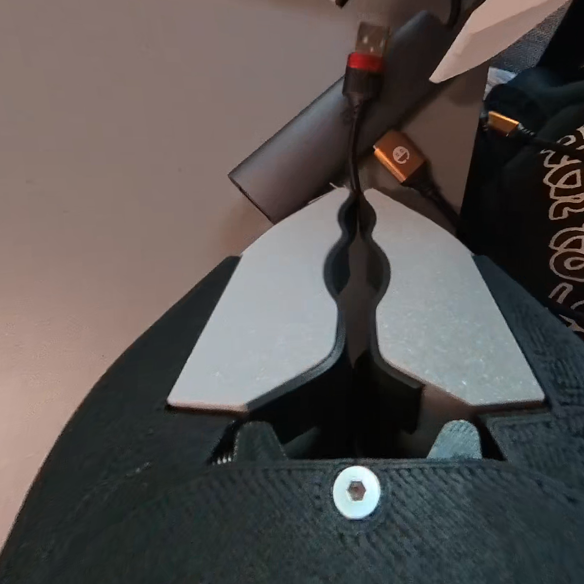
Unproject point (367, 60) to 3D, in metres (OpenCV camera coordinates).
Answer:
(0.027, -0.085, 0.129)

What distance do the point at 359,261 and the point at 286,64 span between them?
0.090m

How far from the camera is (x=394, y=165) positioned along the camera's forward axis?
147 millimetres

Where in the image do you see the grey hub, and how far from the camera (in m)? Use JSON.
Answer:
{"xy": [328, 115], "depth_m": 0.140}

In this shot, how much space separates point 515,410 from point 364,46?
0.130m

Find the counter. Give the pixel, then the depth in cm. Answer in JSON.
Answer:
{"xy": [70, 110], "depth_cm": 15.6}

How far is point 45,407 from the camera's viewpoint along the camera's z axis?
0.155 m

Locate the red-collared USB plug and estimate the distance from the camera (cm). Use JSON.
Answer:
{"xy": [367, 52], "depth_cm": 13.0}

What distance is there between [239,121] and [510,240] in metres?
0.144

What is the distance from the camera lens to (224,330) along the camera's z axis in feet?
0.270

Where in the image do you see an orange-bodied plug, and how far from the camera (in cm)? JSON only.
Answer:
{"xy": [396, 158], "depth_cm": 14.7}

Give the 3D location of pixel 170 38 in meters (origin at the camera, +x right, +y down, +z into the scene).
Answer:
(-0.049, -0.105, 0.156)

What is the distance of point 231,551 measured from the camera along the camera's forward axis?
0.172 ft

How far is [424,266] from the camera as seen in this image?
0.088 metres

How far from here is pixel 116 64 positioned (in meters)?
0.156

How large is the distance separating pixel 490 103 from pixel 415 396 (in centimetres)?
22.1

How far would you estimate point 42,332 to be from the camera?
6.10 inches

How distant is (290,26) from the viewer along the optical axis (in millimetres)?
156
